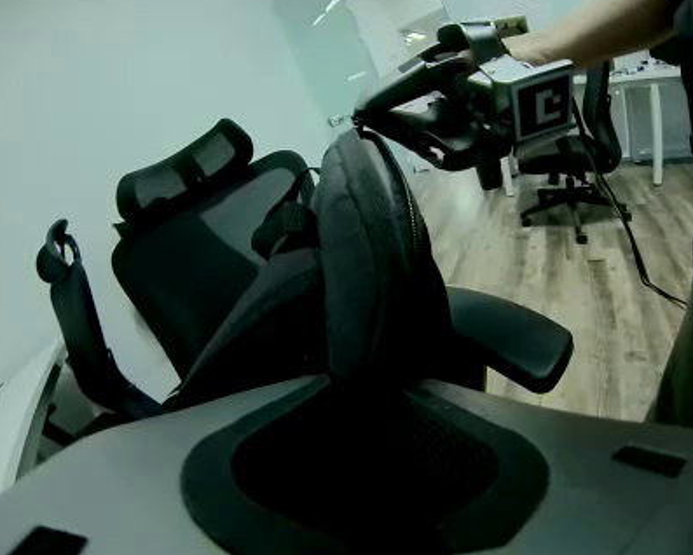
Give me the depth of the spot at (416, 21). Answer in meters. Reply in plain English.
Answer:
That's 2.27 m.
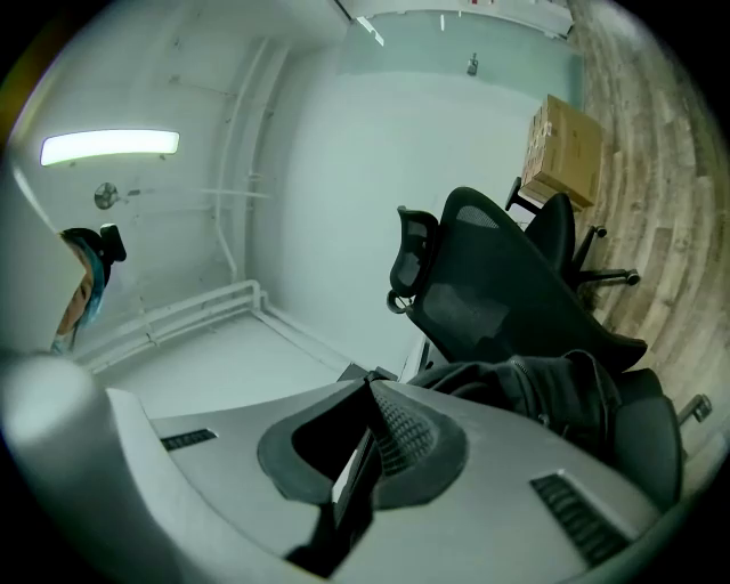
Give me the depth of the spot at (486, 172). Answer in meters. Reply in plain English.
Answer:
That's 1.05 m.
